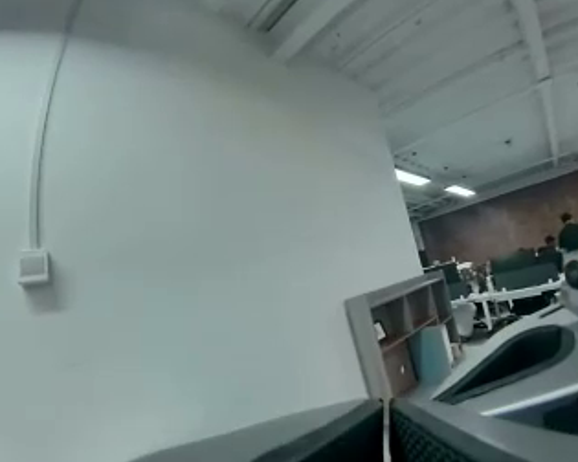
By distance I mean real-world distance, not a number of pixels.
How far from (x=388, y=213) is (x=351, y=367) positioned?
103.7 centimetres

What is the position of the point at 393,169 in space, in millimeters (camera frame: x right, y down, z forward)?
(775, -488, 1990)

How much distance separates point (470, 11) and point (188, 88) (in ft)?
5.76

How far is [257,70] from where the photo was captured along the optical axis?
143.1cm

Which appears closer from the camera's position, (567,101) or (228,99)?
(228,99)

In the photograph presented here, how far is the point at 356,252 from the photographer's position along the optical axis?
4.807 feet

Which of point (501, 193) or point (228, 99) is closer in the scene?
point (228, 99)

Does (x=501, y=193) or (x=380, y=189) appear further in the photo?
(x=501, y=193)

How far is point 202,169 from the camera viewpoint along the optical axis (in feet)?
3.62

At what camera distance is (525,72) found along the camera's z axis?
1.76 metres

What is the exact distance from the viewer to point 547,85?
160.9 centimetres

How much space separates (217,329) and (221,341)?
0.04 m

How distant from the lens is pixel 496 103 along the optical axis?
221.3 cm

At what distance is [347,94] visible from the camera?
1903 millimetres

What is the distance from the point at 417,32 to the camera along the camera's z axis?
60.71 inches

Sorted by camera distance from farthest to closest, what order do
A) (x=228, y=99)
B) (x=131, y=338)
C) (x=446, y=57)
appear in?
(x=446, y=57)
(x=228, y=99)
(x=131, y=338)

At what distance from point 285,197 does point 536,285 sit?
314.2 cm

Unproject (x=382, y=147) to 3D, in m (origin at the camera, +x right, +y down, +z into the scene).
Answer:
(0.679, -0.651, 1.981)

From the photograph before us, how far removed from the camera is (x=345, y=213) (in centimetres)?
150.6

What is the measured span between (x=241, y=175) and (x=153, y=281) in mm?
547

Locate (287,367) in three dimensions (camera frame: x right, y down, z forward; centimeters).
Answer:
(-2.9, 53.1, 102.9)

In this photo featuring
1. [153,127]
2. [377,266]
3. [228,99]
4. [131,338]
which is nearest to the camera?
[131,338]

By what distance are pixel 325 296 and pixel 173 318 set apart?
0.66 meters
